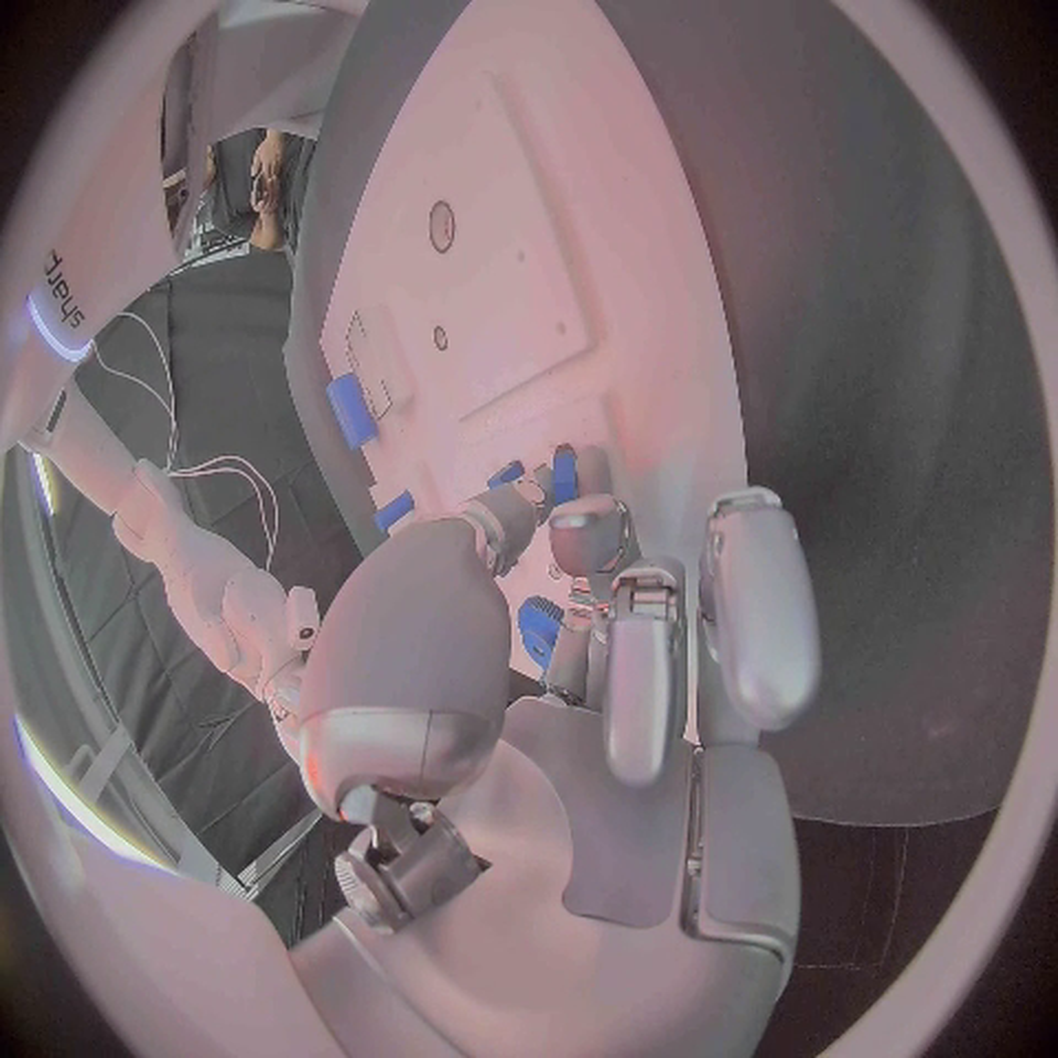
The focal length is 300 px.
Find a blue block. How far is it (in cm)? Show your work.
Position in the image: (353, 417)
Opposite edges: (338, 377), (365, 442)
Size in pixels = sqrt((365 - 338)^2 + (442 - 377)^2) = 70 px
True size: about 6.3 cm
Depth = focal length * true size / size in pixels = 300 * 6.3 / 70 = 27.0 cm
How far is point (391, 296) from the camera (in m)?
0.18
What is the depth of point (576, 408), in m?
0.13
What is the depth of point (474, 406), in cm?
16.9
